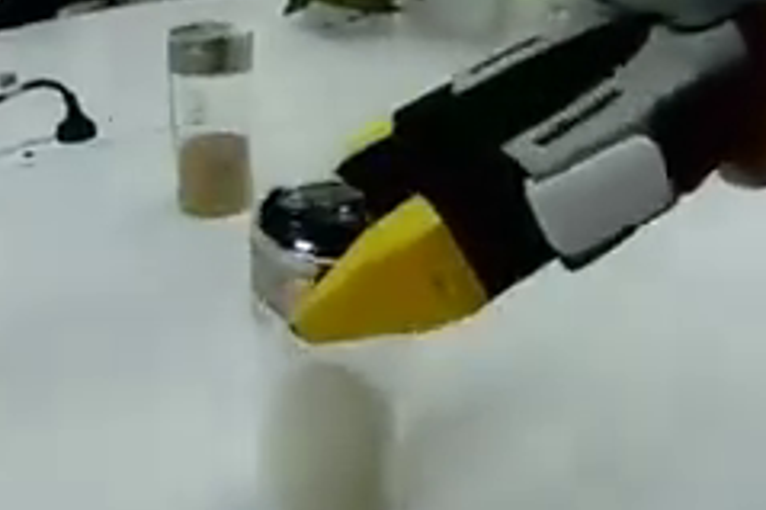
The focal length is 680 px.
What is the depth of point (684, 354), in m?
0.35
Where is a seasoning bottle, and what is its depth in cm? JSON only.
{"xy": [209, 52], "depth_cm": 39.6}
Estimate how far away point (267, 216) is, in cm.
19.7
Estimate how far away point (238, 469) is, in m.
0.27
